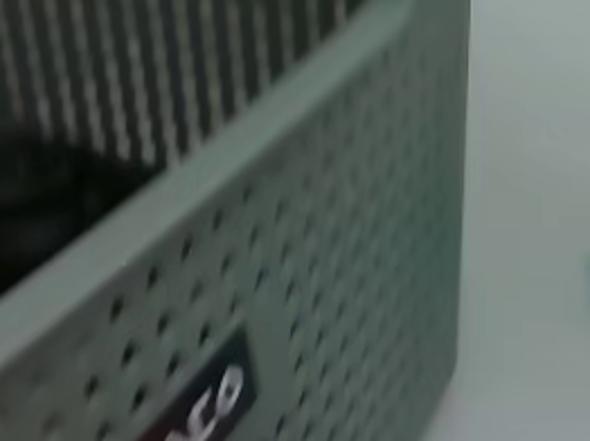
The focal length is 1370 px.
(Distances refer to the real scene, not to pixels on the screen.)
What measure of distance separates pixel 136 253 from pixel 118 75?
0.25 m

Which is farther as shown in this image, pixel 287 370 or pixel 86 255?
pixel 287 370

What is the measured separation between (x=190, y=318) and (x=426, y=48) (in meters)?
0.11

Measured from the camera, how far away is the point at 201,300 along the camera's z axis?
0.856ft

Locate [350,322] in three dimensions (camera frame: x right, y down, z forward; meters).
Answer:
(0.013, 0.024, 0.322)

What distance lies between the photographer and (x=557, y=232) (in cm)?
49.1

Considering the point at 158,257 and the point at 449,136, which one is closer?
the point at 158,257

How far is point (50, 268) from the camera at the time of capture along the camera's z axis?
0.22 m

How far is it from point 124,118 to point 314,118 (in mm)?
206

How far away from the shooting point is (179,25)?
1.478 feet

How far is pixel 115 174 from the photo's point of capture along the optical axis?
462mm

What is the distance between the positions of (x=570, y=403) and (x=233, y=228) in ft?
0.60

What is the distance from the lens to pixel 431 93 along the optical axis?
34.4cm

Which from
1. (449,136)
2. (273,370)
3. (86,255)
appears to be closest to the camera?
(86,255)

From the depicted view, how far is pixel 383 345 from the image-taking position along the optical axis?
34.5cm

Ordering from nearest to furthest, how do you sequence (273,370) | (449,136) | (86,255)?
1. (86,255)
2. (273,370)
3. (449,136)

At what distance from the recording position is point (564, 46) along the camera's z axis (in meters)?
0.62

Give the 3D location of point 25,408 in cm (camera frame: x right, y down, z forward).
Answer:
(-4.2, 3.0, 22.3)

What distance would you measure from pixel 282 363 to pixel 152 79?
7.65 inches

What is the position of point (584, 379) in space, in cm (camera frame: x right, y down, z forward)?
(9.0, 5.0, 42.1)

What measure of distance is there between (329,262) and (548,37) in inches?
13.84

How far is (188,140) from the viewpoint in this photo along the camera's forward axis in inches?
18.74
